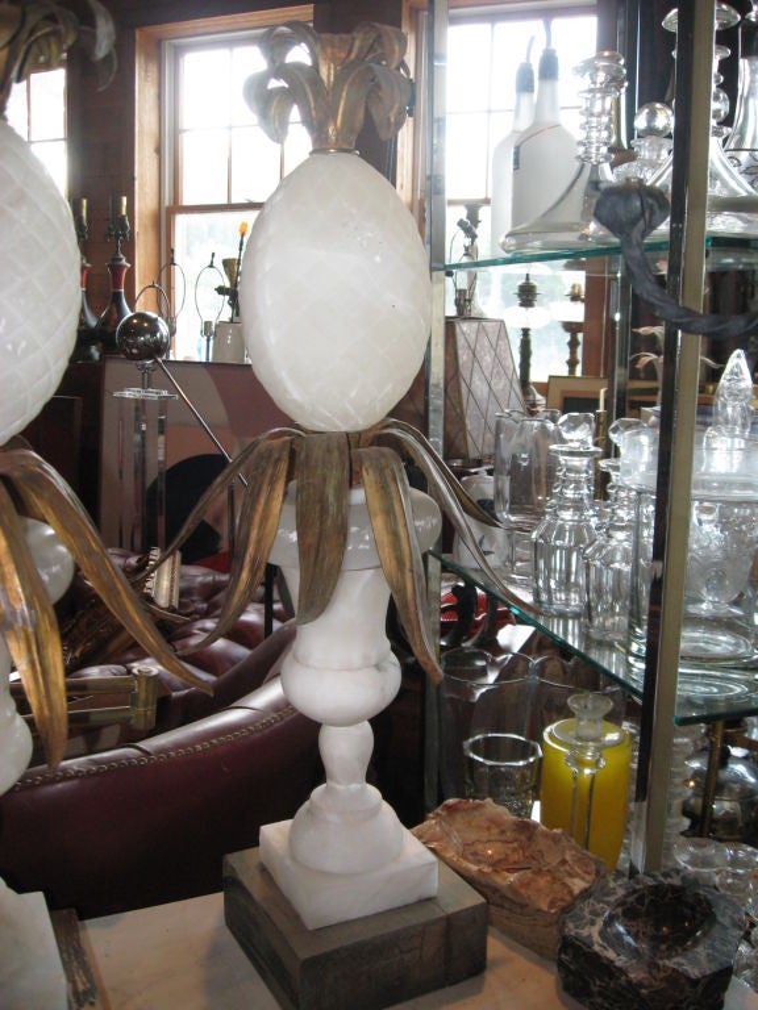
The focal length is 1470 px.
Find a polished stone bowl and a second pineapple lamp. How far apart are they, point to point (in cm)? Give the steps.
Polished stone bowl: at (650, 944), depth ~ 138.4 cm
Second pineapple lamp: at (338, 393), depth ~ 130.9 cm
Difference in the image plane ~ 59.2 cm
Depth difference = 138.4 - 130.9 = 7.5 cm
Distance = sqrt(difference in the image plane**2 + depth difference**2) = sqrt(59.2**2 + 7.5**2) = 59.7 cm
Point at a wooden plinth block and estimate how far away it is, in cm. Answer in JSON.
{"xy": [353, 943], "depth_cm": 139.0}
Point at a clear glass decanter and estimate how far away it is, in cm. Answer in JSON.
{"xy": [611, 551], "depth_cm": 165.9}
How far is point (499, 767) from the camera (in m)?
1.960
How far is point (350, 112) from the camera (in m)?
1.310
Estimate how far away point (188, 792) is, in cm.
180.5
